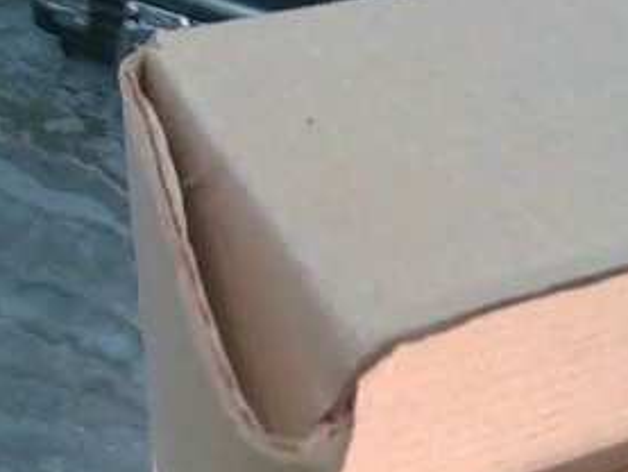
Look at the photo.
depth difference (the spot at pixel <180, 1> farther than the spot at pixel <318, 100>): 10.8 inches
depth difference (the spot at pixel <1, 218> farther than the spot at pixel <542, 130>): 10.7 inches
viewer distance to the spot at pixel <166, 275>: 2.5 inches
estimated 3D distance, the spot at pixel <542, 130> to the spot at pixel <166, 275>: 1.1 inches
camera depth of the spot at pixel <445, 184>: 2.4 inches
camera range to the spot at pixel <581, 85>: 2.8 inches
